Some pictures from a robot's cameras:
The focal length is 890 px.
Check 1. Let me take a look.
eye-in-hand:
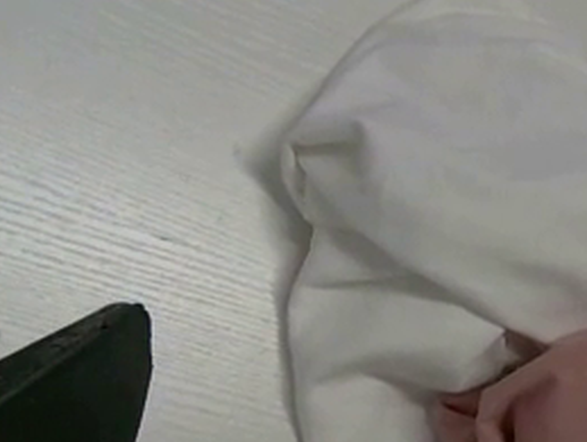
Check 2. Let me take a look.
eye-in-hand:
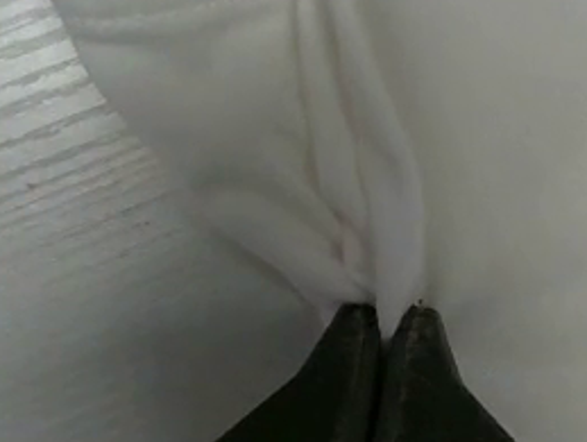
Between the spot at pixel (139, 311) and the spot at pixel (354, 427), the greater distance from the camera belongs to the spot at pixel (139, 311).
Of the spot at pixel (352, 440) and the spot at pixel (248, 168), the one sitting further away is the spot at pixel (248, 168).
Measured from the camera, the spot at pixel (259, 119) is 0.14 meters away.
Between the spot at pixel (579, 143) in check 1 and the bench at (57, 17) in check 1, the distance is 0.22 meters.
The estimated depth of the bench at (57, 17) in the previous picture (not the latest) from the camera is 0.39 meters.
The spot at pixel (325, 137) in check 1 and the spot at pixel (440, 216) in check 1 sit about 0.06 meters from each other.
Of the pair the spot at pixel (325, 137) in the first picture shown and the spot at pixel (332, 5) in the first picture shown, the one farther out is the spot at pixel (332, 5) in the first picture shown.
